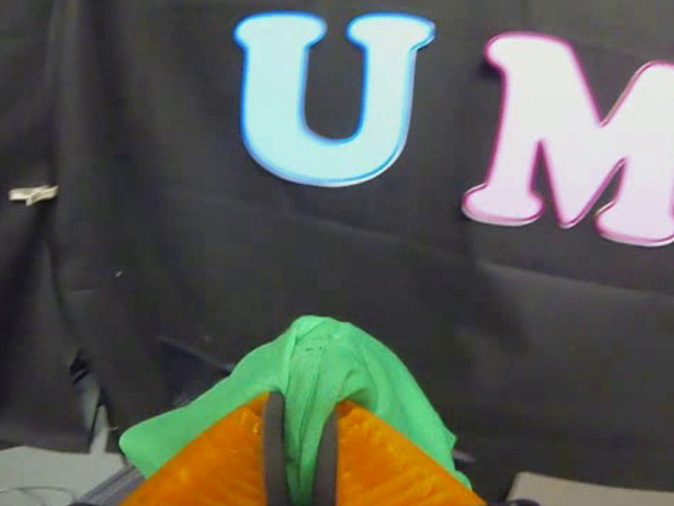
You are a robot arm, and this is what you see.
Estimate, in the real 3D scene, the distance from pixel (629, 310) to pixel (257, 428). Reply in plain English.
Roughly 72.6 centimeters in a straight line.
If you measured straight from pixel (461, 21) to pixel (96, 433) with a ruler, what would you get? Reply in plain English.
About 148.6 centimeters apart.
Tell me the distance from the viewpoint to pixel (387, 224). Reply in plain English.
73.5 centimeters.
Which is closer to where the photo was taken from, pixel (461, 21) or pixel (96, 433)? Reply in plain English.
It looks like pixel (461, 21) is nearer.
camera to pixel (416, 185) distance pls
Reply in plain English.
Around 70.0 centimeters.
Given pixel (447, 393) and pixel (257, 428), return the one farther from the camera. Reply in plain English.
Pixel (447, 393).
